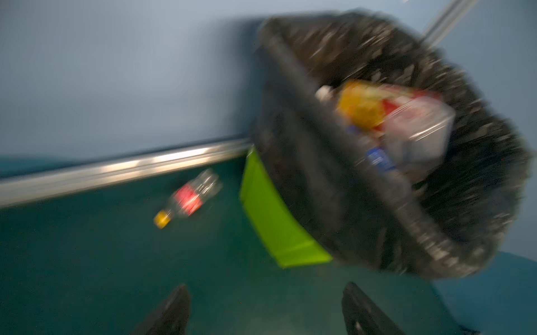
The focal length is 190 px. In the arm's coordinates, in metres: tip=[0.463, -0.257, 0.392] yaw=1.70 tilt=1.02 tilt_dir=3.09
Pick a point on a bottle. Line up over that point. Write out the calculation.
Bottle: pixel (204, 186)
Going straight down, the gripper lands at: (215, 292)
Gap right in the image ~ -0.054 m
Gap up in the image ~ 0.196 m
Image right, in the arm's axes = (cos(yaw), sin(yaw)) = (cos(1.70), sin(1.70)) = (-0.129, 0.992)
Image up, in the arm's axes = (-sin(yaw), cos(yaw)) = (-0.992, -0.129)
Move = gap right * image right + gap up * image up = -0.054 * (-0.129, 0.992) + 0.196 * (-0.992, -0.129) = (-0.187, -0.079) m
Target = tip + move = (0.463, -0.257) + (-0.187, -0.079) = (0.276, -0.336) m
Length of the move = sqrt((-0.187)**2 + (-0.079)**2) = 0.203 m
Lined up to begin with (within 0.02 m)? 0.203 >= 0.02, so no
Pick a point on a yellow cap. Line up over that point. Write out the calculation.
Yellow cap: pixel (161, 220)
Going straight down, the gripper lands at: (215, 292)
Gap right in the image ~ -0.138 m
Gap up in the image ~ 0.133 m
Image right, in the arm's axes = (cos(yaw), sin(yaw)) = (cos(1.70), sin(1.70)) = (-0.129, 0.992)
Image up, in the arm's axes = (-sin(yaw), cos(yaw)) = (-0.992, -0.129)
Move = gap right * image right + gap up * image up = -0.138 * (-0.129, 0.992) + 0.133 * (-0.992, -0.129) = (-0.114, -0.154) m
Target = tip + move = (0.463, -0.257) + (-0.114, -0.154) = (0.349, -0.411) m
Length of the move = sqrt((-0.114)**2 + (-0.154)**2) = 0.192 m
Lined up to begin with (within 0.02 m)? 0.192 >= 0.02, so no
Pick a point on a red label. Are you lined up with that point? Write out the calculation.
Red label: pixel (189, 200)
Going straight down, the gripper lands at: (215, 292)
Gap right in the image ~ -0.081 m
Gap up in the image ~ 0.165 m
Image right, in the arm's axes = (cos(yaw), sin(yaw)) = (cos(1.70), sin(1.70)) = (-0.129, 0.992)
Image up, in the arm's axes = (-sin(yaw), cos(yaw)) = (-0.992, -0.129)
Move = gap right * image right + gap up * image up = -0.081 * (-0.129, 0.992) + 0.165 * (-0.992, -0.129) = (-0.153, -0.102) m
Target = tip + move = (0.463, -0.257) + (-0.153, -0.102) = (0.310, -0.359) m
Length of the move = sqrt((-0.153)**2 + (-0.102)**2) = 0.184 m
Lined up (within 0.02 m)? 0.184 >= 0.02, so no
